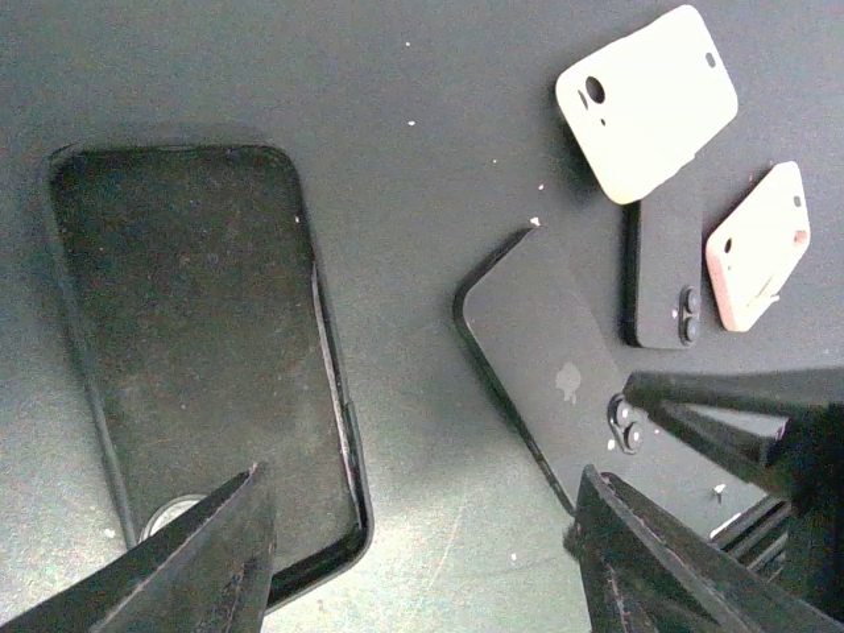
**Question:** Suppose you trimmed away the right half of the picture. Would most of the phone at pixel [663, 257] remain?
**Answer:** No.

**Question:** As a diptych made by cutting this image in two, which panel shows the phone, left or right?
**Answer:** Right.

